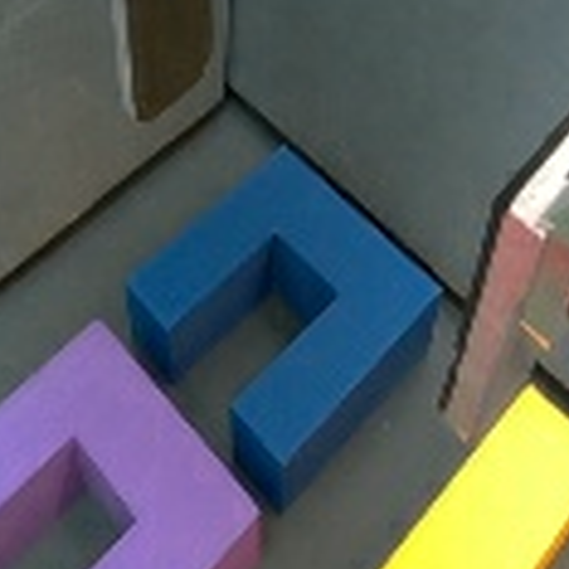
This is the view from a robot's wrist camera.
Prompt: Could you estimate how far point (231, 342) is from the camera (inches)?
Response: 14

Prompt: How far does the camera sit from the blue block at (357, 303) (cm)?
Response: 33

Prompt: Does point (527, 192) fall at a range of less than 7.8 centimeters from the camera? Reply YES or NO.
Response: NO

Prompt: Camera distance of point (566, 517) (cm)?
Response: 28

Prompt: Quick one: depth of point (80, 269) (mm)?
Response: 377

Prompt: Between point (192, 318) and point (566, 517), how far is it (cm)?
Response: 16

